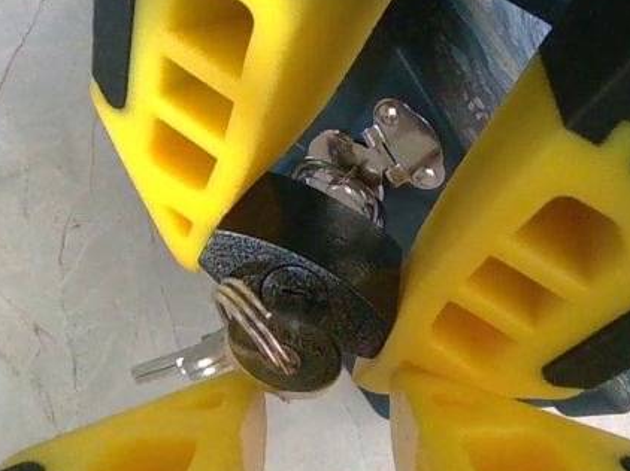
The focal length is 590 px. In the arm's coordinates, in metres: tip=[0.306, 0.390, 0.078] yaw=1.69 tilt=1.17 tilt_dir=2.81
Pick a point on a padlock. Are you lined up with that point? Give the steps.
Padlock: at (314, 264)
Going straight down, the gripper lands at: (329, 400)
Offset right in the picture ≈ -0.019 m
Offset up in the picture ≈ 0.013 m
Picture right, in the arm's axes = (cos(yaw), sin(yaw)) = (cos(1.69), sin(1.69)) = (-0.119, 0.993)
Picture up, in the arm's axes = (-sin(yaw), cos(yaw)) = (-0.993, -0.119)
Move = offset right × picture right + offset up × picture up = -0.019 × (-0.119, 0.993) + 0.013 × (-0.993, -0.119) = (-0.011, -0.020) m
New position = tip + move = (0.306, 0.390) + (-0.011, -0.020) = (0.295, 0.370) m
Length of the move = √((-0.011)² + (-0.020)²) = 0.023 m
Lined up (within 0.02 m)? 0.023 ≥ 0.02, so no
